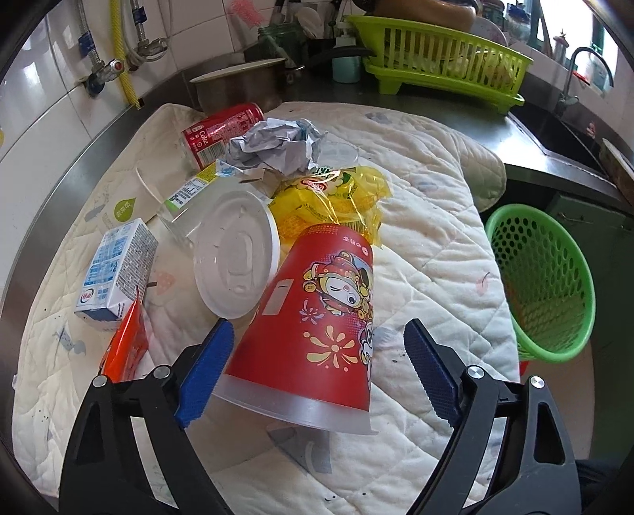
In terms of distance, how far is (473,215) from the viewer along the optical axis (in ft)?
0.78

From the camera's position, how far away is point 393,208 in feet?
0.82

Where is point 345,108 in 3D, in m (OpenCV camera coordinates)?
(0.046, -0.265, 0.381)

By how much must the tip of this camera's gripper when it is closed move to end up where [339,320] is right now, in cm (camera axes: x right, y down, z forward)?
(1.0, -0.4, -1.8)

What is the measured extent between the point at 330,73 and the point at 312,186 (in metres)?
0.52

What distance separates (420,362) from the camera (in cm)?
9.4

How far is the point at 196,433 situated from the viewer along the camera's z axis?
150 millimetres

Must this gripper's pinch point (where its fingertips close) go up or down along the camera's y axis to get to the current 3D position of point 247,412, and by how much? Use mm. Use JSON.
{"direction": "down", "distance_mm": 86}

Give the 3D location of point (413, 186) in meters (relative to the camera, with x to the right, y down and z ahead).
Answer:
(0.111, -0.082, 0.266)

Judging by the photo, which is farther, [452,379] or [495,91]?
[495,91]

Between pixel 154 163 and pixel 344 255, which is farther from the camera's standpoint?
pixel 154 163

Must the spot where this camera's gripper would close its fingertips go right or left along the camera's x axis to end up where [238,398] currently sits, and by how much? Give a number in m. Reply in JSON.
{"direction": "left", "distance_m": 0.034}

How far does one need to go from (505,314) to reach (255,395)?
213 millimetres

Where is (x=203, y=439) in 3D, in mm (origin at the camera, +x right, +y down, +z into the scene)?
(-98, 156, 147)

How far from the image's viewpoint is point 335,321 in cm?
11.2

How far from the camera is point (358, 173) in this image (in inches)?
7.39

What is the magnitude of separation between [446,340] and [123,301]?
285 millimetres

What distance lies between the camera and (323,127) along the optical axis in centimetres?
34.2

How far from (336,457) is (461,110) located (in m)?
0.63

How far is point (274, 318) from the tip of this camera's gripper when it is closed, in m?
0.03

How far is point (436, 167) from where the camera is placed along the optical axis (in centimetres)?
27.8

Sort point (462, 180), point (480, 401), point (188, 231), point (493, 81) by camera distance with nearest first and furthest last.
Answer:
point (480, 401)
point (188, 231)
point (462, 180)
point (493, 81)

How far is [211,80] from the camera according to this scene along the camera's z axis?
11.64 inches

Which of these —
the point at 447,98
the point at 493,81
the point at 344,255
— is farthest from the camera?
the point at 447,98

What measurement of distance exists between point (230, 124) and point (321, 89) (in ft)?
0.97

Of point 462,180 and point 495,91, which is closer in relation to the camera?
point 462,180

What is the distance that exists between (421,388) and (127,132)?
1.797 ft
